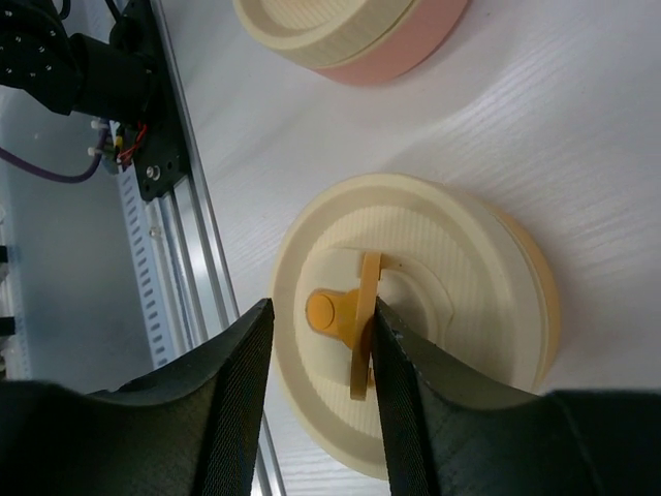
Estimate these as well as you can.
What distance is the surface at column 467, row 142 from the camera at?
The camera is 199 millimetres from the surface at column 467, row 142.
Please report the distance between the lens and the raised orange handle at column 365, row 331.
About 145 millimetres from the camera.
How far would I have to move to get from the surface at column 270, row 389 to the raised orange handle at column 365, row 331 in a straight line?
About 166 millimetres, straight-line.
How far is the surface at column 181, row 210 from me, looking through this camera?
Looks like 355 millimetres.
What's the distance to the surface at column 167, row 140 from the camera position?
350 millimetres from the camera.
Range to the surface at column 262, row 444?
Roughly 289 millimetres.
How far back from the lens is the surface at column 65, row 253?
I'd say 517 millimetres.
